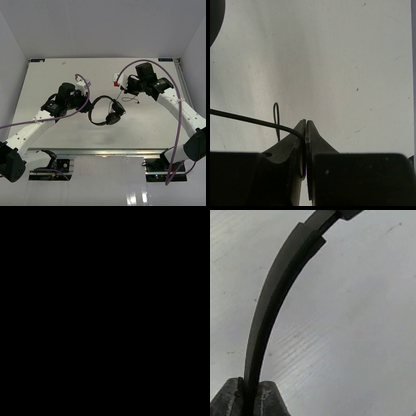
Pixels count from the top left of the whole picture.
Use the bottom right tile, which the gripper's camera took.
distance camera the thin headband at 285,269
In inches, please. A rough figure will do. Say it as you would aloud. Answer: Five inches
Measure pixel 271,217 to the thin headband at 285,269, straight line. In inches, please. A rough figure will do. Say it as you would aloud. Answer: Nine inches
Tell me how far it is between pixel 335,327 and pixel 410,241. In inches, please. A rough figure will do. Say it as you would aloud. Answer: Five inches
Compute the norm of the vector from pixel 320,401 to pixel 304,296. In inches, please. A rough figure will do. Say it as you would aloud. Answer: Four inches
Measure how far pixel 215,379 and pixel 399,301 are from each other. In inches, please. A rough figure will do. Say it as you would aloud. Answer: Eight inches
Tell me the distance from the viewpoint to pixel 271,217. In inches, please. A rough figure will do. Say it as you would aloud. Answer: Fourteen inches
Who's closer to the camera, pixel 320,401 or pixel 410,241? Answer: Pixel 320,401
